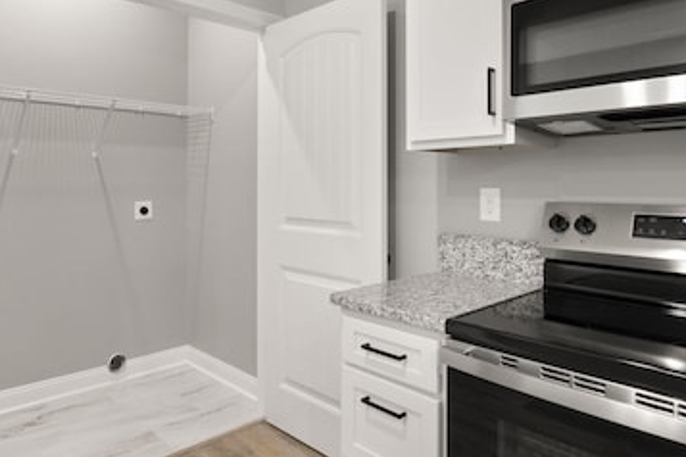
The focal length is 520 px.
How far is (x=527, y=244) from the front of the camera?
1853 millimetres

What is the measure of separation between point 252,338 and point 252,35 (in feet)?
5.83

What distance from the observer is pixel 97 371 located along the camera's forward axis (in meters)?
3.11

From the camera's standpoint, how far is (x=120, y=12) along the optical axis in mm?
3051

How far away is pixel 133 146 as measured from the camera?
3.18 metres

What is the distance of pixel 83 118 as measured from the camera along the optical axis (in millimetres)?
2940

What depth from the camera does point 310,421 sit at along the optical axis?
8.24 feet

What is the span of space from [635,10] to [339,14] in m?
1.22

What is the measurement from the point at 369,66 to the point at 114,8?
1.88 meters

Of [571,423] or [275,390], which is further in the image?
[275,390]

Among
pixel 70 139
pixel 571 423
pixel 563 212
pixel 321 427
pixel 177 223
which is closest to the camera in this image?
pixel 571 423

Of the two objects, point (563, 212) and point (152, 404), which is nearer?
point (563, 212)

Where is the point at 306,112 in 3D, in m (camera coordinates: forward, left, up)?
(2.41, 0.18, 0.55)

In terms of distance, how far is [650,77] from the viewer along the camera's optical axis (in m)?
1.29

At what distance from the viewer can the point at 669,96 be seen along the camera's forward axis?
1.26 m

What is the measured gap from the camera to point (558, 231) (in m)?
1.74

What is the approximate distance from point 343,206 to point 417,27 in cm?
83

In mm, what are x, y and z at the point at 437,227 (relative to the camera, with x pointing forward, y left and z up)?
(2154, -370, 10)

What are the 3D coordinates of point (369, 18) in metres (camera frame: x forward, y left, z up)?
(2.11, -0.10, 0.87)

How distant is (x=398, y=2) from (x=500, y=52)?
81 cm

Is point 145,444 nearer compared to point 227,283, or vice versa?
point 145,444

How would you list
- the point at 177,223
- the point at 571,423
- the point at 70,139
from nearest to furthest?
the point at 571,423 → the point at 70,139 → the point at 177,223

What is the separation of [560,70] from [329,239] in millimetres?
1216
